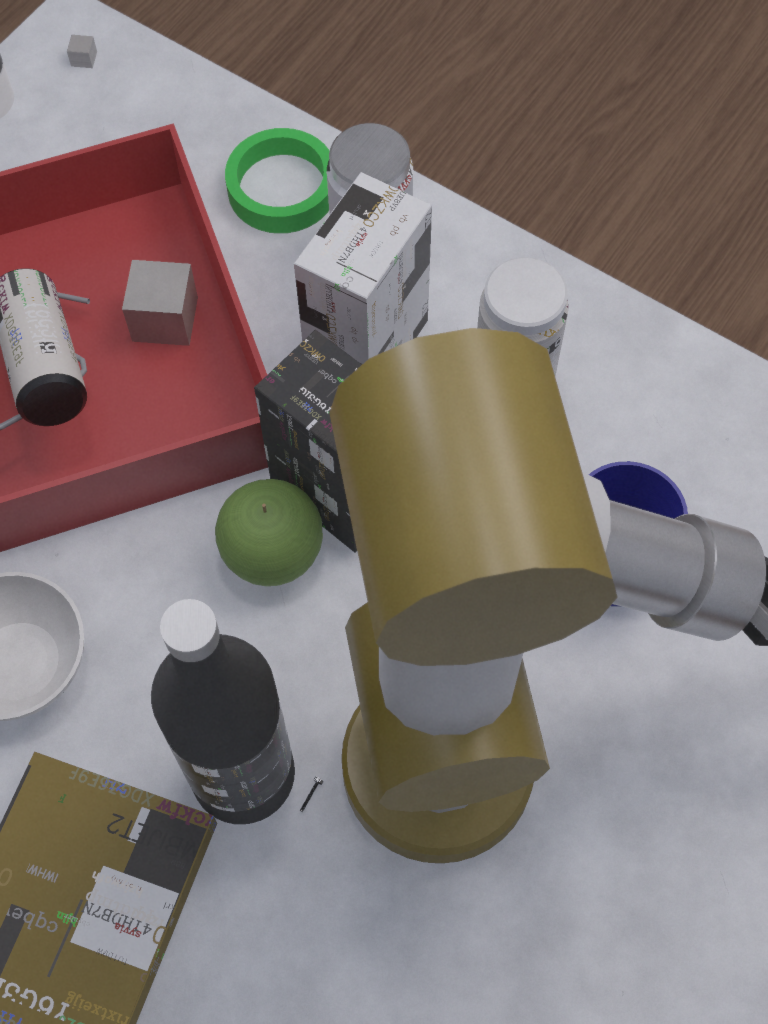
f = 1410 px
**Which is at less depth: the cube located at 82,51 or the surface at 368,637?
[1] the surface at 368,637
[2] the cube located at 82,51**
[1] the surface at 368,637

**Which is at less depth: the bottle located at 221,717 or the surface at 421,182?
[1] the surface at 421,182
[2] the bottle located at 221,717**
[2] the bottle located at 221,717

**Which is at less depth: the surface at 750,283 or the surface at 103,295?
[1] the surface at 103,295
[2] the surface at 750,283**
[1] the surface at 103,295

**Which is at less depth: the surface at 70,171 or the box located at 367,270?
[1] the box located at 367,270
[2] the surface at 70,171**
[1] the box located at 367,270

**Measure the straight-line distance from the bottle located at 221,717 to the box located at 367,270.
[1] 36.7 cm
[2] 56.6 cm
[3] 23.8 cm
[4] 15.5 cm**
[1] 36.7 cm

